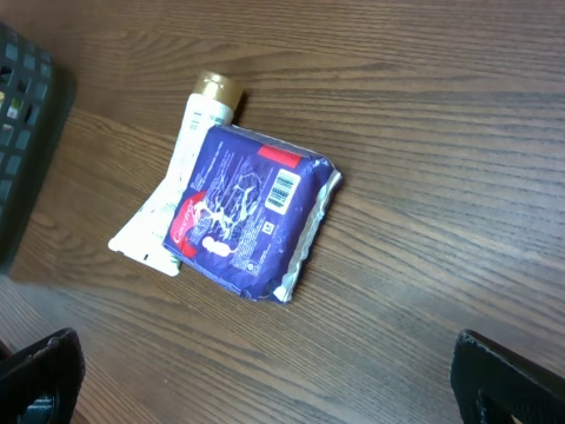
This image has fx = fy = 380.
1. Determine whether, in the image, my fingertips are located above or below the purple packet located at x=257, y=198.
Below
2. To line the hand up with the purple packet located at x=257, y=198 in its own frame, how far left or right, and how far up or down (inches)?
0.3 in left, 1.9 in down
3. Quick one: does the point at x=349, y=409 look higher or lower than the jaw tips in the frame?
Lower
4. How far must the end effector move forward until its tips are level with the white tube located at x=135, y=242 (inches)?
10.7 in
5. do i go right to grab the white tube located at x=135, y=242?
Nope
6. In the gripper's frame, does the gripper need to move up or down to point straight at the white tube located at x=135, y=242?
Down
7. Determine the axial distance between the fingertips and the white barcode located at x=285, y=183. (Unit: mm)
210 mm
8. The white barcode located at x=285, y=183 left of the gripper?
Nope
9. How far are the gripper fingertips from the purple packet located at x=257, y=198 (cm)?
22.0 cm
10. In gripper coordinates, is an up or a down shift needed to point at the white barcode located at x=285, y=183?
Down
